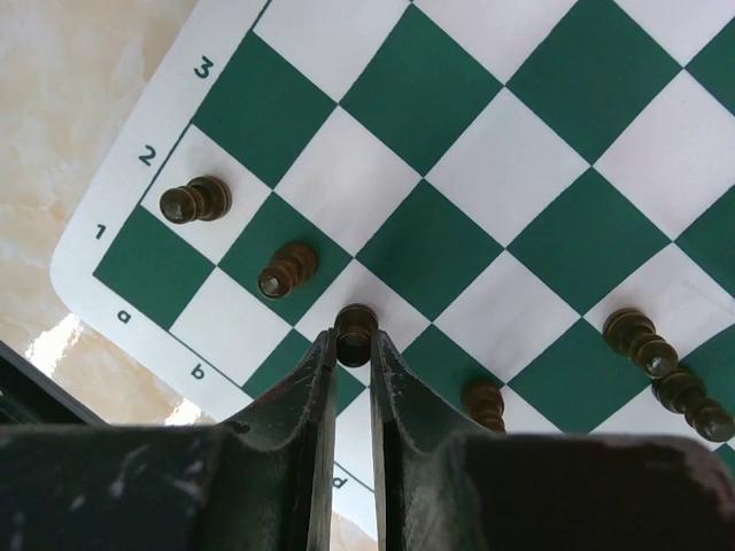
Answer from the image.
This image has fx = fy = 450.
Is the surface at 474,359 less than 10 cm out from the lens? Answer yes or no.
No
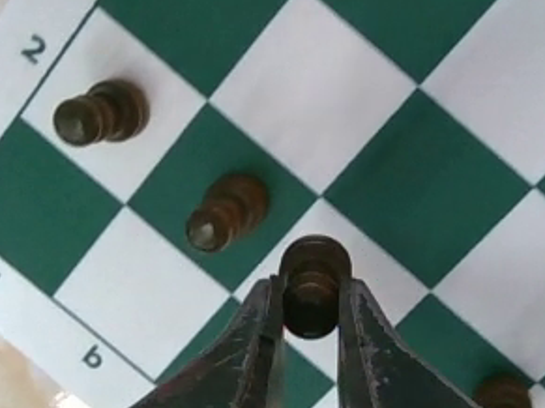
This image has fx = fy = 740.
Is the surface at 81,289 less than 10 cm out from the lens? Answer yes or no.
No
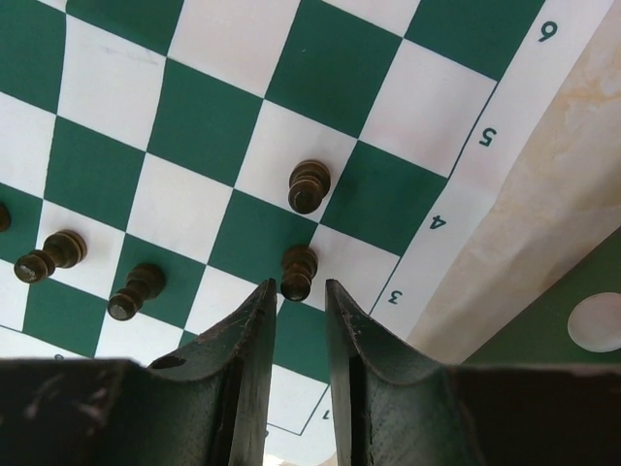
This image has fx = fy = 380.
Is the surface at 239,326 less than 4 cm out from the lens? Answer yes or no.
No
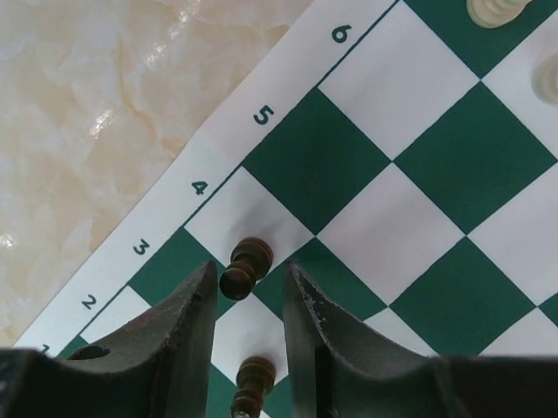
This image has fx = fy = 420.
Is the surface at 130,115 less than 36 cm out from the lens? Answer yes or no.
Yes
